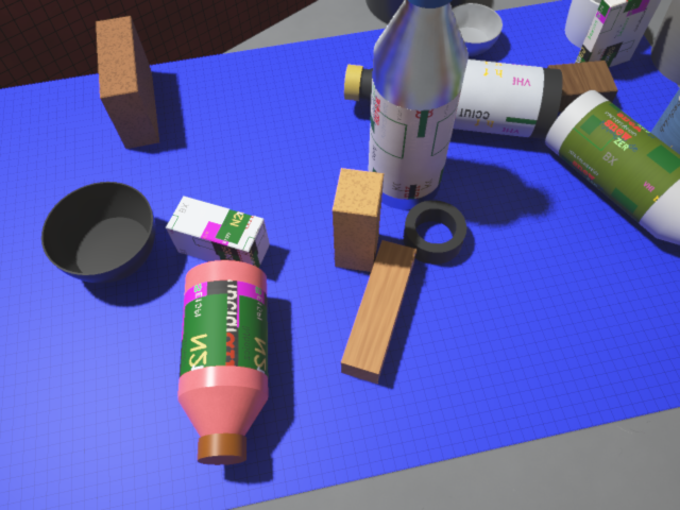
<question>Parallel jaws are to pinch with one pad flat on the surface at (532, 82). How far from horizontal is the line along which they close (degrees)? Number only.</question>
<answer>78</answer>
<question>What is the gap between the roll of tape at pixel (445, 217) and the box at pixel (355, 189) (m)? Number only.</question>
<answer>0.019</answer>
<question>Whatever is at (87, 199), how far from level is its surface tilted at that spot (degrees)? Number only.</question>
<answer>77</answer>
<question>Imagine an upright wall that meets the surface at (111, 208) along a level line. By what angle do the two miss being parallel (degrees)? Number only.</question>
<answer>27</answer>
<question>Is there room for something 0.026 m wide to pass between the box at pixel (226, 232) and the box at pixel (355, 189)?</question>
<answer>Yes</answer>
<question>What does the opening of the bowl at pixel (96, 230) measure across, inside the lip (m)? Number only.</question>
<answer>0.079</answer>
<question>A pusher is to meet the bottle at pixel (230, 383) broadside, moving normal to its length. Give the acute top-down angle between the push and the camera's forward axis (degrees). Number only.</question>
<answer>86</answer>
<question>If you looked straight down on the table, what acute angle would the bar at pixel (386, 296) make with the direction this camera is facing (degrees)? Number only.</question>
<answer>20</answer>
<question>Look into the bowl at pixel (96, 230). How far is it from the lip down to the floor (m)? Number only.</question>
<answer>0.033</answer>
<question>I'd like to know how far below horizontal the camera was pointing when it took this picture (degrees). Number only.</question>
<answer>61</answer>
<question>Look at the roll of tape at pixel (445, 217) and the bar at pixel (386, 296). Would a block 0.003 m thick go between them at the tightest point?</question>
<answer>Yes</answer>
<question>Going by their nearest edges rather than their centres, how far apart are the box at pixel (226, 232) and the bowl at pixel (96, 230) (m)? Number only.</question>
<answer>0.009</answer>
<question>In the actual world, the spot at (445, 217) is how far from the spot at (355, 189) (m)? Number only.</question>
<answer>0.103</answer>
